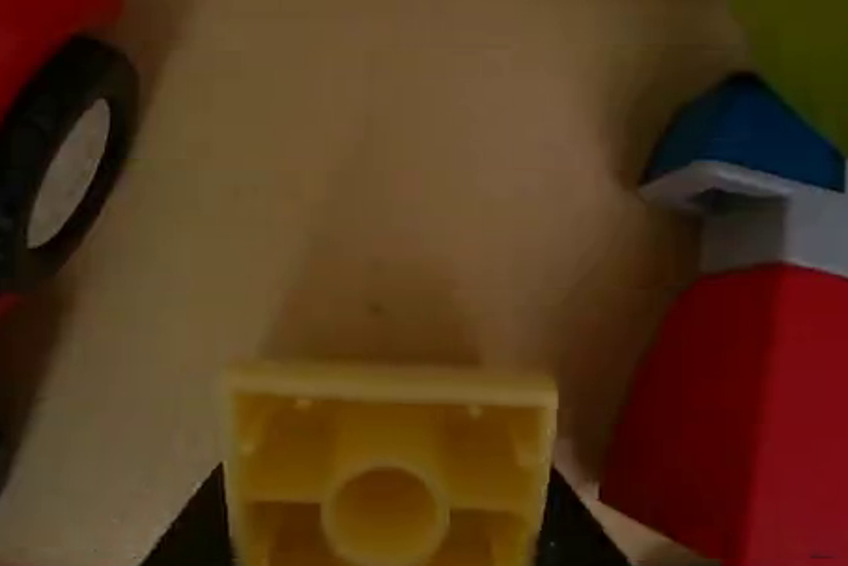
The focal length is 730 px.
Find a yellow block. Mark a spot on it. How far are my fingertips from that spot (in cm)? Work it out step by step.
Where the fingertips would meet: at (382, 501), depth ≈ 9.5 cm
Yellow block: at (385, 516), depth ≈ 7.1 cm
Ahead = object depth - fingertip depth = 7.1 - 9.5 = -2.4 cm
Right of the fingertips ≈ 0.0 cm
Down from the fingertips ≈ -0.7 cm
Total distance = sqrt(ahead^2 + right^2 + down^2) = sqrt((-2.4)^2 + 0.0^2 + (-0.7)^2) = 2.5 cm
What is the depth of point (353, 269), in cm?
9.2
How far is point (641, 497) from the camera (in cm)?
8.5
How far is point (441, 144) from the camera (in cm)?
8.8
